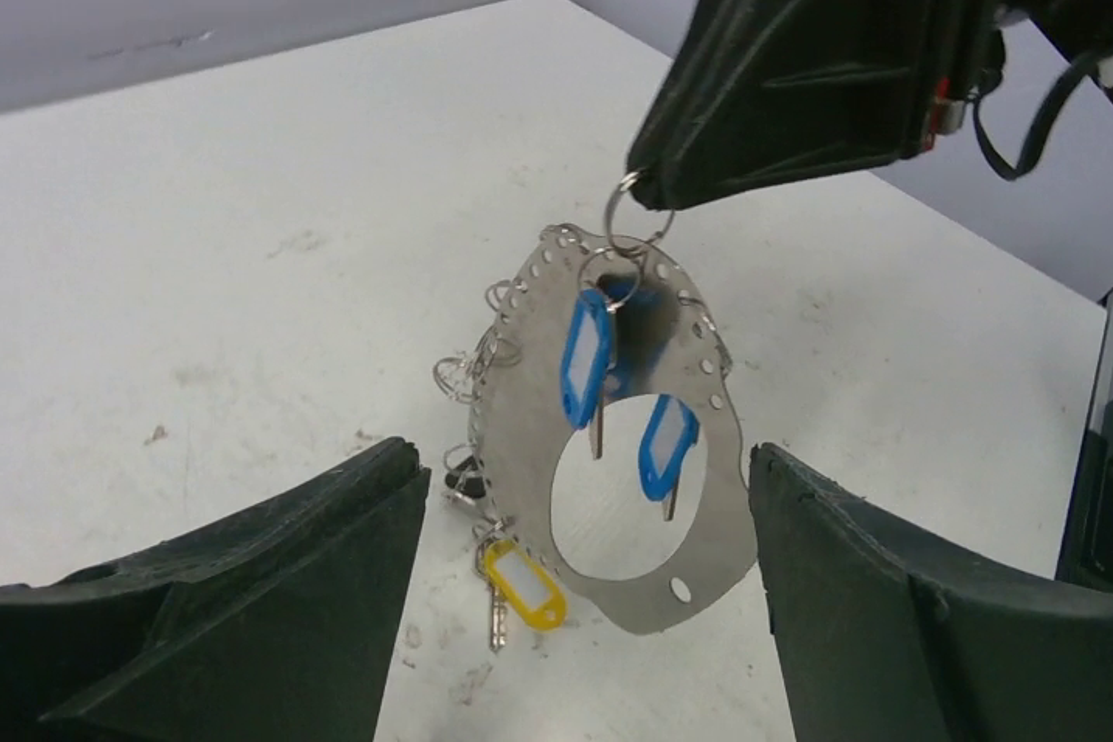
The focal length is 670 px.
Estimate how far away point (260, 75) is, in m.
0.537
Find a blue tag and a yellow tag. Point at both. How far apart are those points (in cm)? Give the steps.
Blue tag: pixel (587, 353), depth ~ 18.2 cm
Yellow tag: pixel (528, 587), depth ~ 31.9 cm
Difference in the image plane ~ 11.1 cm
Depth difference = 31.9 - 18.2 = 13.7 cm
Total distance = sqrt(difference in the image plane**2 + depth difference**2) = sqrt(11.1**2 + 13.7**2) = 17.6 cm
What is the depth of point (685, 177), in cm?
15.5
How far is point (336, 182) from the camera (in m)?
0.476
